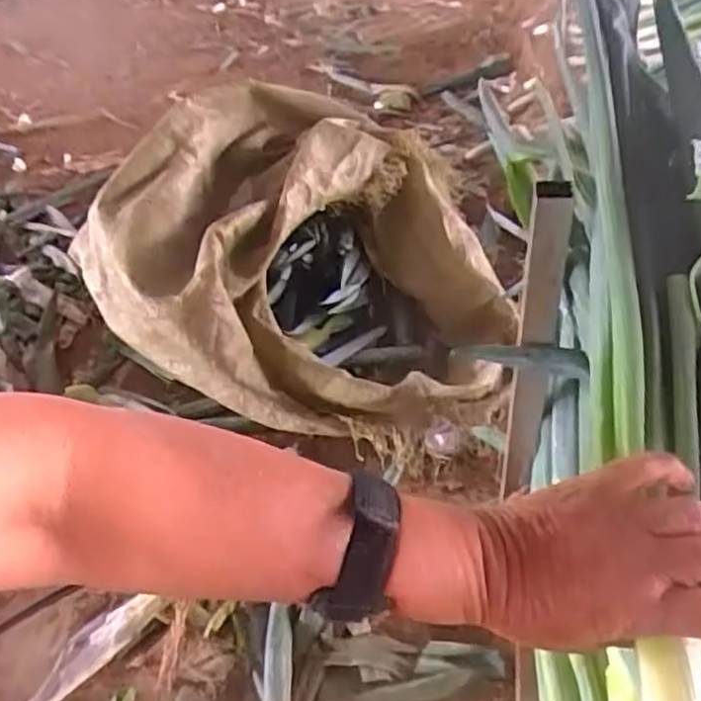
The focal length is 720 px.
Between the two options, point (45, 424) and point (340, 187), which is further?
point (340, 187)

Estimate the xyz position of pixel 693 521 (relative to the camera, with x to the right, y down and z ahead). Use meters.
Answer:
(0.154, 0.077, 0.325)

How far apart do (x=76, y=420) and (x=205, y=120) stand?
1110mm

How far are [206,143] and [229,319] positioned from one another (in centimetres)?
43.2

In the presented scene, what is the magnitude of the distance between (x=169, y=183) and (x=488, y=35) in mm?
1802

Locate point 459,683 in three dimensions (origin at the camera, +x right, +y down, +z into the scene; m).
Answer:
(0.106, 0.326, 0.697)

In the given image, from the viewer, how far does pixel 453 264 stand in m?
1.10

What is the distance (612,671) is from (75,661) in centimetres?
57.6

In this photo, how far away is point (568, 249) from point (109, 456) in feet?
1.11

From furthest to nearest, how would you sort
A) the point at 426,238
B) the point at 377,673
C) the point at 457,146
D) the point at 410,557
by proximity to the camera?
the point at 457,146, the point at 426,238, the point at 377,673, the point at 410,557

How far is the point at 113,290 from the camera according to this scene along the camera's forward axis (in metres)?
1.12

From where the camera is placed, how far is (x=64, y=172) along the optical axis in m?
1.93

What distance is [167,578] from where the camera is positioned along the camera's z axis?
0.29 meters

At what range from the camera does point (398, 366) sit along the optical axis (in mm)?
1041

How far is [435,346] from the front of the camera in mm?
1066

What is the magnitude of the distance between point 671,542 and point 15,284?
4.409ft

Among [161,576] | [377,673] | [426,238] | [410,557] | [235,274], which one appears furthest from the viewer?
[426,238]

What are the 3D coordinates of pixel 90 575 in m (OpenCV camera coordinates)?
(-0.104, 0.090, 0.282)

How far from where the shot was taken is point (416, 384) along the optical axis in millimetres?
874

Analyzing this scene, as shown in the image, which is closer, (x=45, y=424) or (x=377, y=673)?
(x=45, y=424)

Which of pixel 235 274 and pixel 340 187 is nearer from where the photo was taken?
pixel 235 274

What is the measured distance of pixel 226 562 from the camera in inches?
11.69

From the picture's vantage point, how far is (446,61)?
8.800ft
